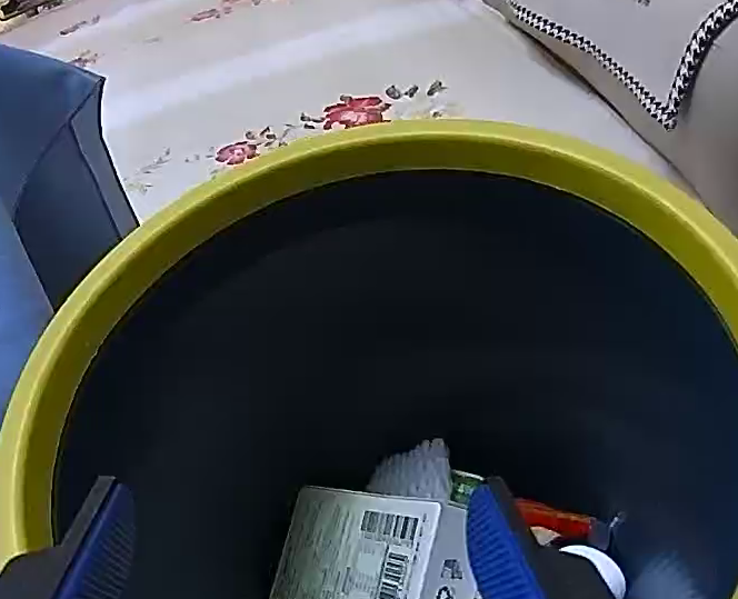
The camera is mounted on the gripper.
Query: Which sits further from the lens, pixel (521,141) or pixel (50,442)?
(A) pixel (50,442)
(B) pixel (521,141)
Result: B
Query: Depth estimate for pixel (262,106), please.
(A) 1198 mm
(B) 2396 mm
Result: A
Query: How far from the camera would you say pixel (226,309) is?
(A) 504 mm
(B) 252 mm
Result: B
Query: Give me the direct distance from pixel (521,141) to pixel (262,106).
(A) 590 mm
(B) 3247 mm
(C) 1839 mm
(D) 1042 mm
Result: D
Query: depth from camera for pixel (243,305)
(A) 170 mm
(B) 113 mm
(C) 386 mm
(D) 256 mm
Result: D
